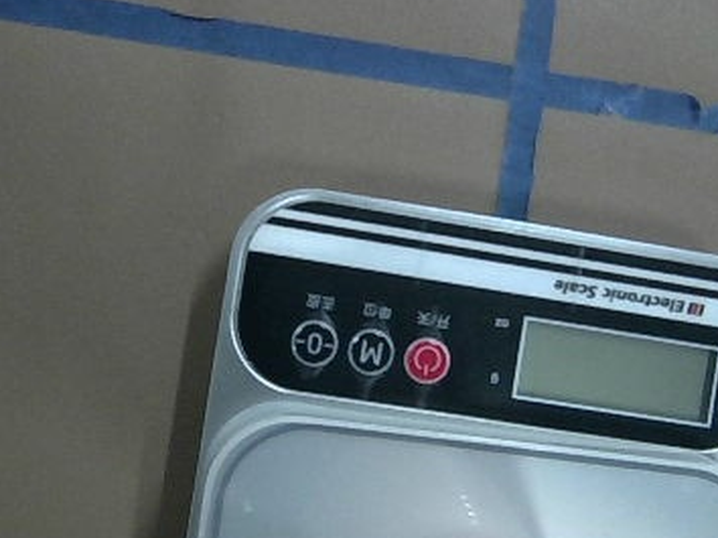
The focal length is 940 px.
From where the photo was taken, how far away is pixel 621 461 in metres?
0.23

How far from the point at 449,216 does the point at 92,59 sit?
103mm

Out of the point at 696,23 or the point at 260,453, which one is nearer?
the point at 260,453

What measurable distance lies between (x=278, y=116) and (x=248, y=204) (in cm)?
2.5

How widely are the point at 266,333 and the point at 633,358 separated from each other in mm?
95

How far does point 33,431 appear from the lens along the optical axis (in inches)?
9.64

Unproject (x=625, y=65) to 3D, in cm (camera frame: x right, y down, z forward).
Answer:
(7.4, -5.7, 27.0)

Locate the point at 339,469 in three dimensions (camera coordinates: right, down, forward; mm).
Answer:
(-5, 48, 225)

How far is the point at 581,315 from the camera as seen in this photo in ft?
0.81

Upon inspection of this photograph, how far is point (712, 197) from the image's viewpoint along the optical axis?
0.27 metres

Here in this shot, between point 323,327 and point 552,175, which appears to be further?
point 552,175

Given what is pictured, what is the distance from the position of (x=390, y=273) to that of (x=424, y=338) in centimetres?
1.9

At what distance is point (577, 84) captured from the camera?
0.27 meters

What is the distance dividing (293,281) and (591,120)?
0.10 metres

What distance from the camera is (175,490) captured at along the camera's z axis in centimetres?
25.0

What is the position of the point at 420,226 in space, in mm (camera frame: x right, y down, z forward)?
(16, -11, 242)

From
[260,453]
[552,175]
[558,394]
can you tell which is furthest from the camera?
[552,175]

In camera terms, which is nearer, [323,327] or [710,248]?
[323,327]

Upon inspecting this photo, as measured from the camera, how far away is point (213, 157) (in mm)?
253

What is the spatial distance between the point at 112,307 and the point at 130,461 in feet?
0.14

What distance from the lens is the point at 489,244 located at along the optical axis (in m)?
0.24

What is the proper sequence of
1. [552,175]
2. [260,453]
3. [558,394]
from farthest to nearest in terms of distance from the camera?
[552,175] > [558,394] > [260,453]

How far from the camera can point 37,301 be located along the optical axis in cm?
24.6
